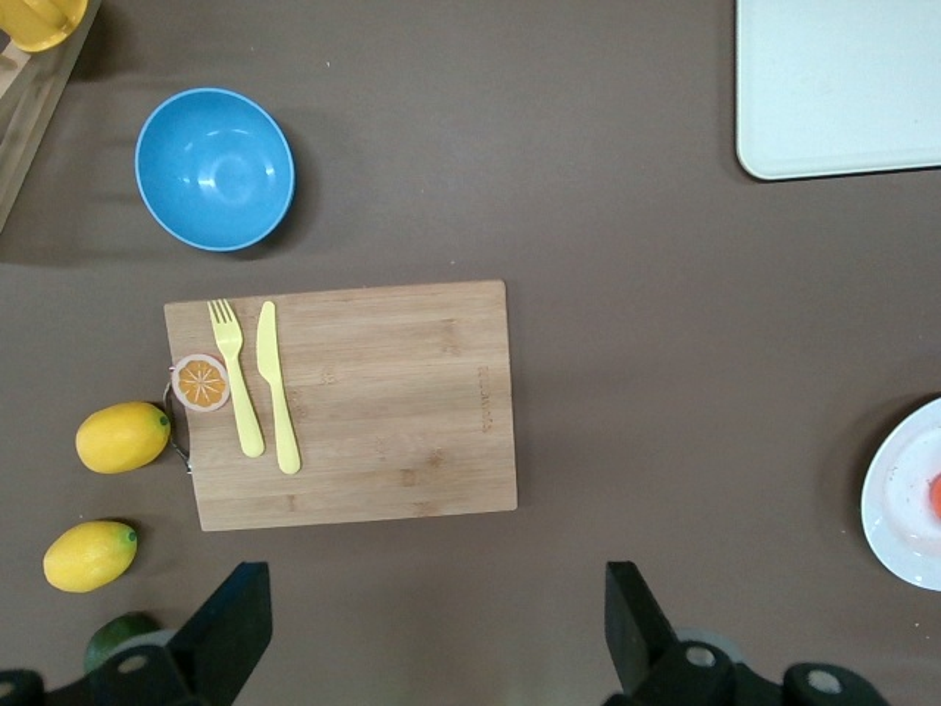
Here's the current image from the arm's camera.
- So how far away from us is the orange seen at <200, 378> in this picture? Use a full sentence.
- Seen from the camera, the orange seen at <200, 378> lies at a depth of 55.4 centimeters.
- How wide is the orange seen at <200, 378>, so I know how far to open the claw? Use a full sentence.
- Measured across, the orange seen at <200, 378> comes to 5.5 centimeters.
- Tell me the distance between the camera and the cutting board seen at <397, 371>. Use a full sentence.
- In this image, the depth of the cutting board seen at <397, 371> is roughly 56.1 centimeters.
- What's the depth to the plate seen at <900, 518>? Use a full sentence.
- The picture puts the plate seen at <900, 518> at a depth of 61.3 centimeters.
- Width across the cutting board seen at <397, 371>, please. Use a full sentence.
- For the cutting board seen at <397, 371>, the width is 32.3 centimeters.
